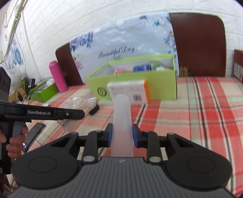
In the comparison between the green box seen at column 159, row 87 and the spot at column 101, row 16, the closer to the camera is the green box seen at column 159, row 87.
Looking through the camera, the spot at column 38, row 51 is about 64 centimetres away.
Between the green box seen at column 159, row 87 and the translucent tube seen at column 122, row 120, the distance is 18 centimetres.
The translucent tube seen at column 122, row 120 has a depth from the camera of 14 centimetres.
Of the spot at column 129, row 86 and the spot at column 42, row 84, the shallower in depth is the spot at column 129, row 86.
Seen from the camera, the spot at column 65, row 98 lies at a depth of 50 centimetres.
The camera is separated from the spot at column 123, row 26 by 36 centimetres.
